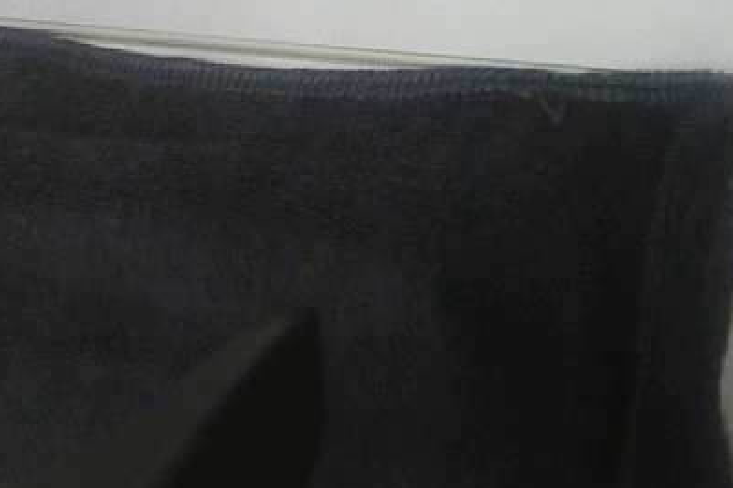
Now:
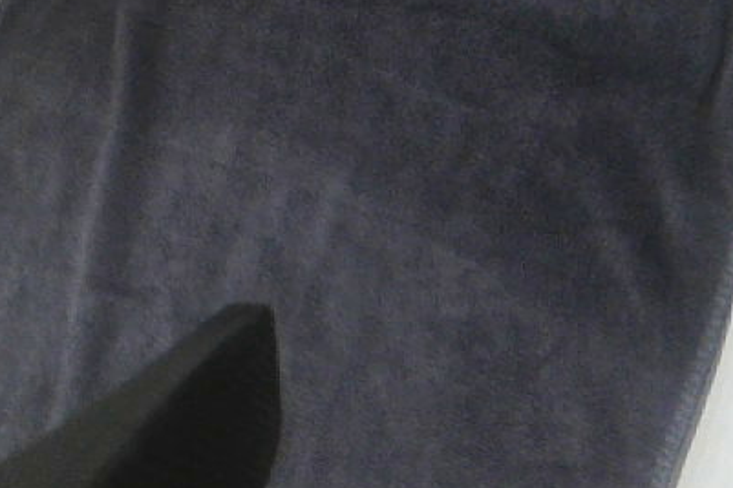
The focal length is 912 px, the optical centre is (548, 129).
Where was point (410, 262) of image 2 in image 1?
out of view
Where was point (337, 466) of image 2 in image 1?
out of view
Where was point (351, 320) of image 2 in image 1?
out of view
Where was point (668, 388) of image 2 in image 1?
out of view
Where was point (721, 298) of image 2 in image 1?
out of view
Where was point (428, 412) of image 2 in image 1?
out of view
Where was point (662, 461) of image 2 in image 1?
out of view
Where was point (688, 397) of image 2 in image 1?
out of view
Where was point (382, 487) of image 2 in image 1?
out of view
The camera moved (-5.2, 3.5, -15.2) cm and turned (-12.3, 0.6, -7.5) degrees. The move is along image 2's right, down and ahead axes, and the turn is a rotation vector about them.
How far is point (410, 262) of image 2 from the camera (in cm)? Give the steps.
In image 1: out of view, so can't triangulate
Estimated depth ≈ 32.1 cm
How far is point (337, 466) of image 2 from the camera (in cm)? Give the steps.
In image 1: out of view, so can't triangulate
Estimated depth ≈ 31.7 cm
